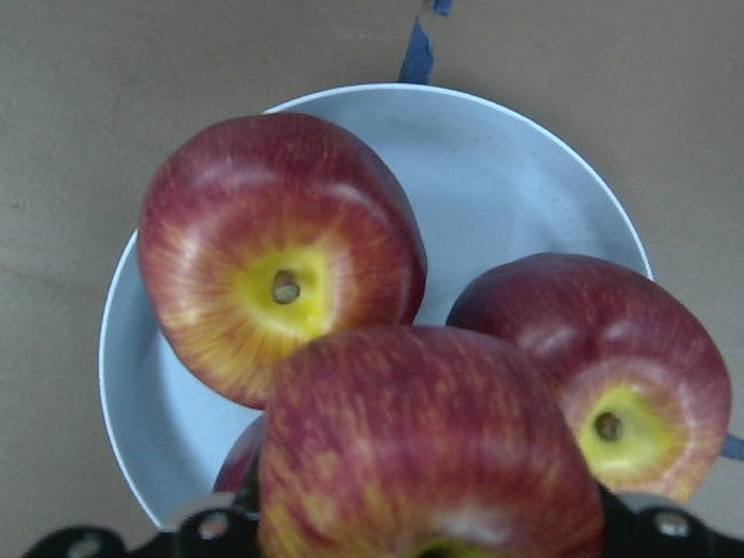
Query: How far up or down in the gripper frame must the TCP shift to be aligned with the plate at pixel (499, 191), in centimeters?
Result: up: 5.9 cm
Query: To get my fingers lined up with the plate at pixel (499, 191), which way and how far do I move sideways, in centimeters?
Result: right: 3.7 cm
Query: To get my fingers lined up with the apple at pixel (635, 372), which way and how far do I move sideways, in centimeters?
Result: right: 5.8 cm
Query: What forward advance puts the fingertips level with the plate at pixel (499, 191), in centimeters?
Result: 7.1 cm
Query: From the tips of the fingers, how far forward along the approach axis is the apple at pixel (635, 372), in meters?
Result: 0.008 m
